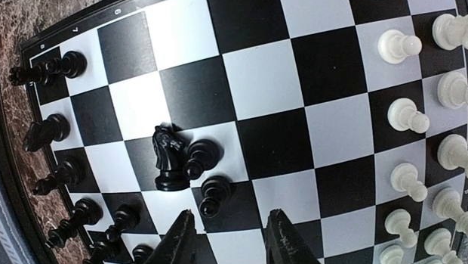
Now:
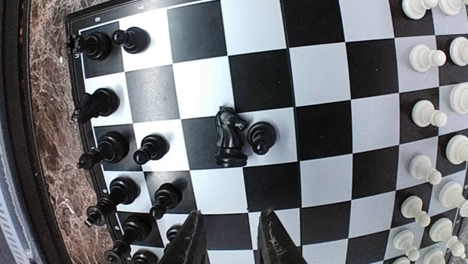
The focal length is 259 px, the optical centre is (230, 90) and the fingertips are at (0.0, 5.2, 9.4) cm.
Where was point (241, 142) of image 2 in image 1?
[181, 163]
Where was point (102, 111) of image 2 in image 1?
[54, 137]
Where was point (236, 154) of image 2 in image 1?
[176, 177]
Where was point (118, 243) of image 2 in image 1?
[85, 263]
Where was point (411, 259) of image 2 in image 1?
out of view
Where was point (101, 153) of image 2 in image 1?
[56, 178]
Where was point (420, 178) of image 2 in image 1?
[403, 190]
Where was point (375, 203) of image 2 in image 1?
[351, 220]
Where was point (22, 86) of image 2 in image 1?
out of view
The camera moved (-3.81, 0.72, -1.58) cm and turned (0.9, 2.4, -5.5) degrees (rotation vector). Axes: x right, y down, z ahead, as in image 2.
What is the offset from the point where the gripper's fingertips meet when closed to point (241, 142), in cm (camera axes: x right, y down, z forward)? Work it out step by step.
Match in image 1: (181, 163)
Lens distortion: small
Without the rotation = (181, 163) rotated by (-0.9, -2.4, 5.5) degrees = (162, 162)
Shift in x = 162 - 241 = -79 px
Pixels from centre = 162 - 230 = -68 px
Depth = (focal length · move right - pixels from centre · move ahead) / shift = (259 · (-3.81) - (-68) · (-1.58)) / (-79) = (-986.79 - 107.44) / (-79) = -1094.23 / (-79) = 13.9 cm
Right of the camera = (x - centre x) · depth / focal length = (241 - 230) · 13.9 / 259 = 0.6 cm
Down from the camera = (y - centre y) · depth / focal length = (142 - 90) · 13.9 / 259 = 2.8 cm
Offset = (right, down, depth) - fingertips = (0.6, 2.8, 13.9) - (0.0, 5.2, 9.4) = (0.6, -2.4, 4.5) cm
Between the fingers? no
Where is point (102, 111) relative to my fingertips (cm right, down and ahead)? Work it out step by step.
Match in image 1: (54, 137)
Lens distortion: too large to triangulate
Depth by eye ≈ 14.0 cm
Right of the camera ≈ -7.6 cm
Down from the camera ≈ 1.2 cm
Offset = (right, down, depth) - fingertips = (-7.6, 1.2, 14.0) - (0.0, 5.2, 9.4) = (-7.6, -4.0, 4.6) cm
Between the fingers? no
